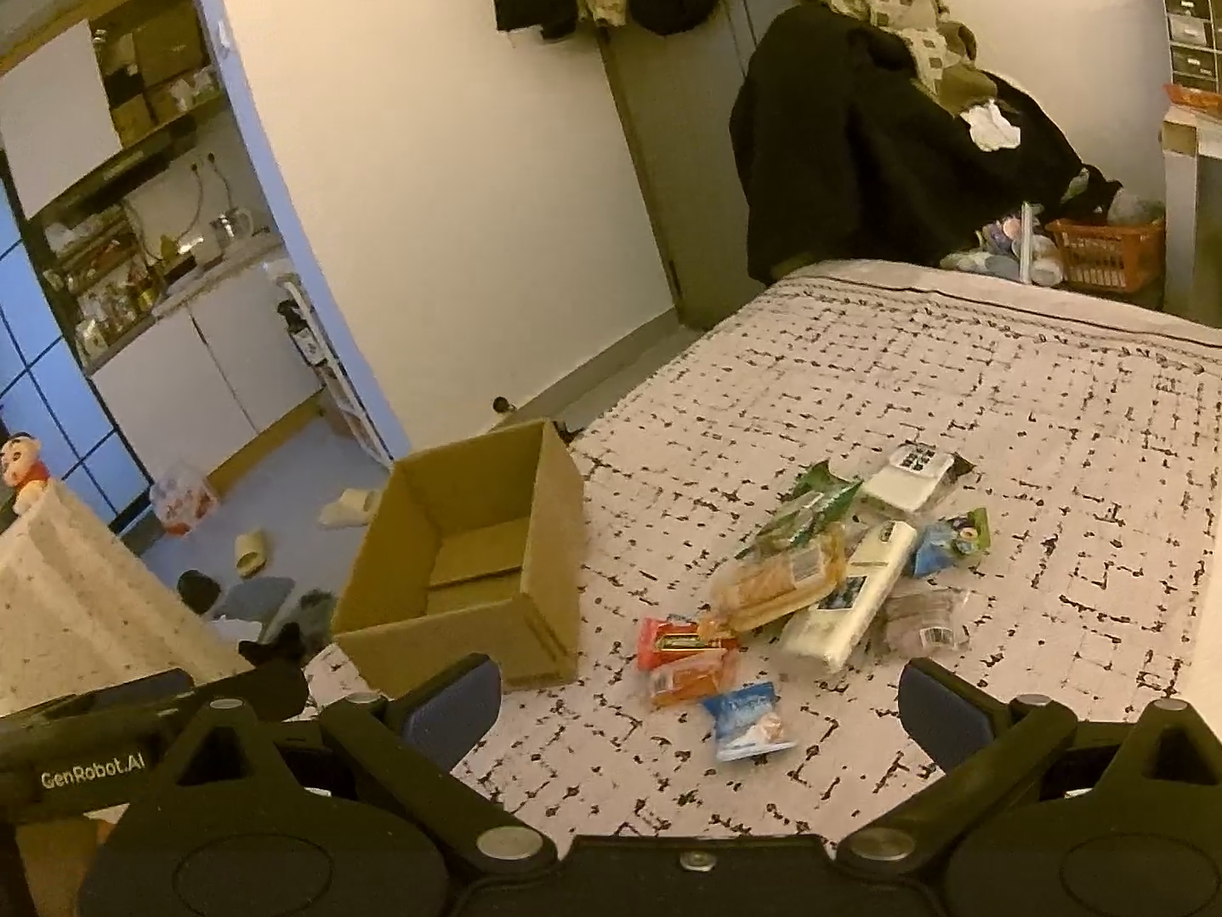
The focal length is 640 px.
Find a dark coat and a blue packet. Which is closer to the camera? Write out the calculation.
Dark coat: pixel (852, 163), depth ≈ 68.8 cm
Blue packet: pixel (748, 727), depth ≈ 32.8 cm
Comparison: 32.8 < 68.8
Closer to the camera: blue packet
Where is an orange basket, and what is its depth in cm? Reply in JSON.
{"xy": [1103, 259], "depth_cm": 60.4}
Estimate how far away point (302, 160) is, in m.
1.00
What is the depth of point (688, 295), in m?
1.81
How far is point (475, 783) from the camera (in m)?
0.37
